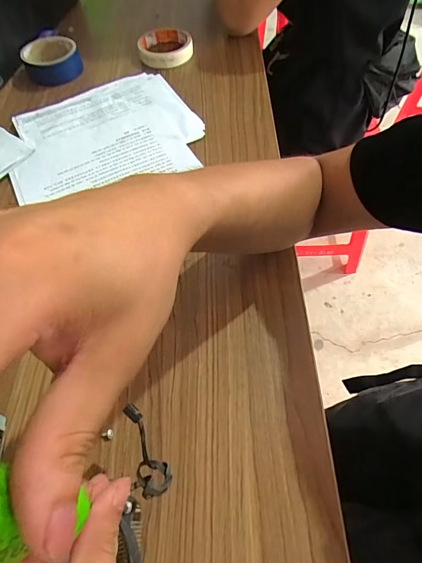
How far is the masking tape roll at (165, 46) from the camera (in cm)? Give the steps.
Edge pixels: (137, 48), (193, 48)
Physical span ≈ 9.1 cm
Span in pixels = 193 − 137 = 56 px
Focal length ≈ 380 px
Depth = focal length × physical span ÷ span in pixels = 380 × 9.1 ÷ 56 = 61.8 cm
